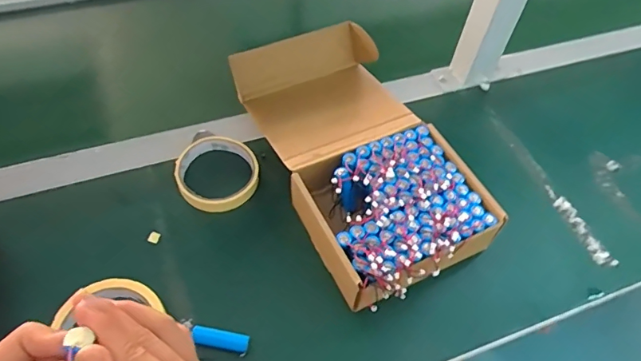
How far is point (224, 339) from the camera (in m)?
0.396
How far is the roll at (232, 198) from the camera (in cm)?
50.7
